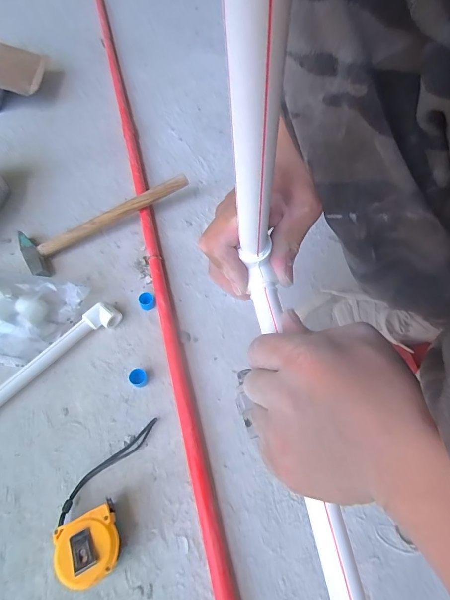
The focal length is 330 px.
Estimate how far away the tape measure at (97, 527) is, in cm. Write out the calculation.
Edge pixels: (157, 418), (66, 587)
Actual size ≈ 22.1 cm
Size in pixels = sqrt((157 - 66)^2 + (587 - 418)^2) = 192 px
Distance = focal length * actual size / size in pixels = 330 * 22.1 / 192 = 38.0 cm
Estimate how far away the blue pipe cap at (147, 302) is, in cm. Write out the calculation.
Edge pixels: (146, 291), (146, 311)
Actual size ≈ 3.1 cm
Size in pixels = 311 - 291 = 20 px
Distance = focal length * actual size / size in pixels = 330 * 3.1 / 20 = 51.1 cm
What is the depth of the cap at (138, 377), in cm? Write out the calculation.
Edge pixels: (128, 378), (148, 378)
Actual size ≈ 2.8 cm
Size in pixels = 148 - 128 = 20 px
Distance = focal length * actual size / size in pixels = 330 * 2.8 / 20 = 46.2 cm
